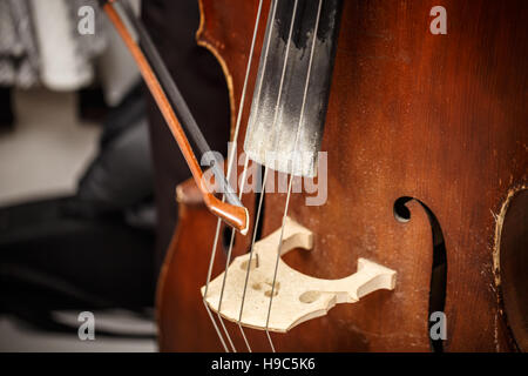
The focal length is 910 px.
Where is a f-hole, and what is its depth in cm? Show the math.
Pixel: (437, 263)
Edge pixels: (415, 199), (442, 350)
Size in pixels = sqrt((442 - 415)^2 + (350 - 199)^2) = 153 px
Real size: about 12.0 cm
Distance = focal length * real size / size in pixels = 910 * 12.0 / 153 = 71.4 cm
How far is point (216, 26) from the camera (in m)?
0.81
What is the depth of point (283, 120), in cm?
70.2
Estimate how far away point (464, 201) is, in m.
0.68
